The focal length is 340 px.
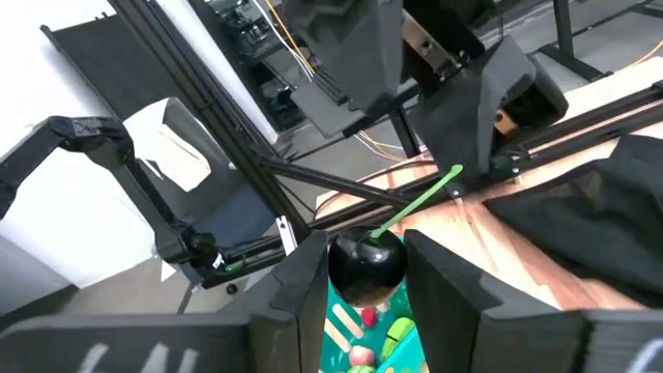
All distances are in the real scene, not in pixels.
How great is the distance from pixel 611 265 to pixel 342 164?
2376 mm

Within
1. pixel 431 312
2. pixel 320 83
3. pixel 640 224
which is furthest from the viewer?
pixel 320 83

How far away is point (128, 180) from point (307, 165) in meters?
2.428

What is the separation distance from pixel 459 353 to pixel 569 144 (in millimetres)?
644

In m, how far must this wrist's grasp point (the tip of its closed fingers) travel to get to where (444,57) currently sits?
0.108

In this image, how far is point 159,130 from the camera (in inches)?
64.44

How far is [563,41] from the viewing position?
2.140 m

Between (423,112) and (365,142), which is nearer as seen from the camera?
(423,112)

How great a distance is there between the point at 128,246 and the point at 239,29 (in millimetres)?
2484

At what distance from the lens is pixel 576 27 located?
2.469 metres

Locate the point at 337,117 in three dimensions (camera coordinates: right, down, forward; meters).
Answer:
(-0.002, -0.218, 1.058)

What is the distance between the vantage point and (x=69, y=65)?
259.5cm

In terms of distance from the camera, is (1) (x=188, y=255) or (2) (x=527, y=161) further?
(1) (x=188, y=255)

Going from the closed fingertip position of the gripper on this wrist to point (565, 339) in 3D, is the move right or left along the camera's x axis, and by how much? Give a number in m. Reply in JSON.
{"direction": "right", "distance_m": 0.016}

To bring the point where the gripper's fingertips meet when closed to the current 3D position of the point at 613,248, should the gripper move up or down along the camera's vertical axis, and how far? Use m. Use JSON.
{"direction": "down", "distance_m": 0.055}

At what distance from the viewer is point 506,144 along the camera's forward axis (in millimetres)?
194

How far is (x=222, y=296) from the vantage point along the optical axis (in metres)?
2.168

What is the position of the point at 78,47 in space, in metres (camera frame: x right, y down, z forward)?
(-1.987, -1.069, 2.536)

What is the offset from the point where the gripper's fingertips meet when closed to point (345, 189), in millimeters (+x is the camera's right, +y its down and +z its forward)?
(3, -15, 508)

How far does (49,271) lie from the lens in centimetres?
322.7

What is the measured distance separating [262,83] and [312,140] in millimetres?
1017

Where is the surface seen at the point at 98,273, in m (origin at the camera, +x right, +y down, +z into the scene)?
(-2.349, 0.844, 3.261)

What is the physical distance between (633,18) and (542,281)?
2773mm

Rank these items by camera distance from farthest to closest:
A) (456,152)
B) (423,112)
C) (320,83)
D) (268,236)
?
1. (320,83)
2. (268,236)
3. (423,112)
4. (456,152)

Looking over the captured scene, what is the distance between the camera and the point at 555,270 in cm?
43.9

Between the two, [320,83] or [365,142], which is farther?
[365,142]

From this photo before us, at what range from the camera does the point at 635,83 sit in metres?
0.625
